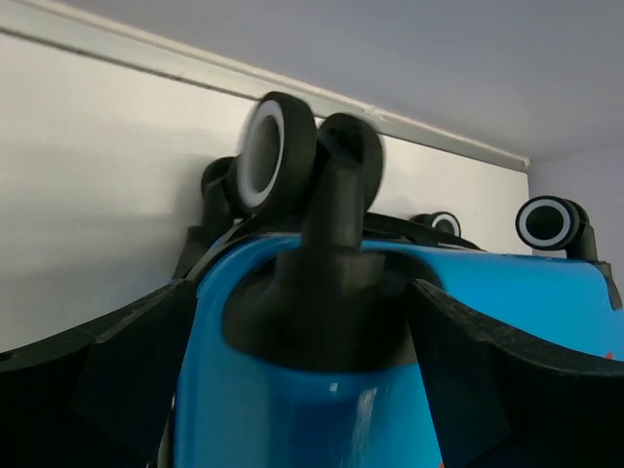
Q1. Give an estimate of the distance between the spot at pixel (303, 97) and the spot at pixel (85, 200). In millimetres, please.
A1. Around 252 mm, point to point.

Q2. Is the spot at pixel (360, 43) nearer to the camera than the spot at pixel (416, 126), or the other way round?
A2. The spot at pixel (360, 43), I think.

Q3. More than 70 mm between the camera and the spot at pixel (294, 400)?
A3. Yes

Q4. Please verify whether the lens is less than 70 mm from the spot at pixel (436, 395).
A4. No

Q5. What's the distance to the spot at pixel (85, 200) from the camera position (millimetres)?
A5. About 267 mm from the camera.

